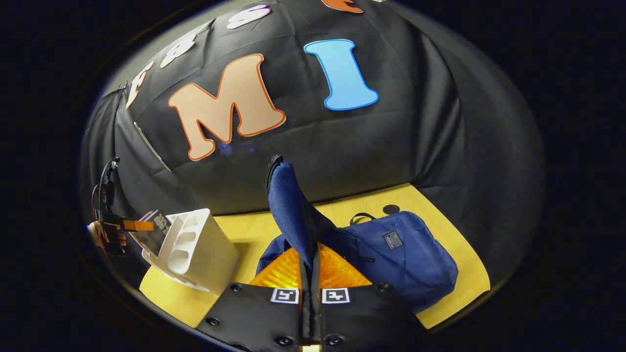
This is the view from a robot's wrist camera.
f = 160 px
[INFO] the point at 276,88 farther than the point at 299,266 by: 25.3 cm
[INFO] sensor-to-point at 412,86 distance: 34.2 cm
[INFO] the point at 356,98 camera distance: 37.4 cm
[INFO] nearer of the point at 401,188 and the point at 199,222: The point at 199,222
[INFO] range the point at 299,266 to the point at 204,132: 49.6 cm
